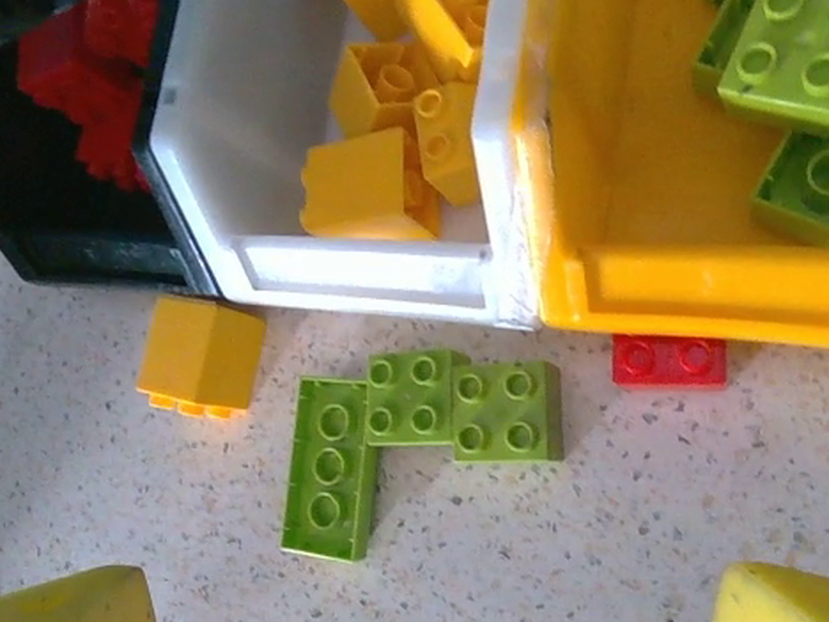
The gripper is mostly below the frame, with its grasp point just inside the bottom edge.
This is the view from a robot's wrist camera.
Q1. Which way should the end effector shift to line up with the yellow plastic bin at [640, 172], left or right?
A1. right

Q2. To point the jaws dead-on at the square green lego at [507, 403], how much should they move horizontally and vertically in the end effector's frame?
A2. 2.5cm to the right, 4.1cm down

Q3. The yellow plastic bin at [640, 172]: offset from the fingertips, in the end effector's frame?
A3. 7.0cm to the right, 2.2cm up, 16.0cm forward

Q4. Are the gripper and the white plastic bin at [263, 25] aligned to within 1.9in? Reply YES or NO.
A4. NO

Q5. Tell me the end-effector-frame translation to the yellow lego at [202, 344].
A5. 8.4cm to the left, 4.3cm down, 16.5cm forward

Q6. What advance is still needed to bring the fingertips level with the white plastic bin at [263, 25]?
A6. 19.5cm

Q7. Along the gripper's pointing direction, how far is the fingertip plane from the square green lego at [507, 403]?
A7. 12.0cm

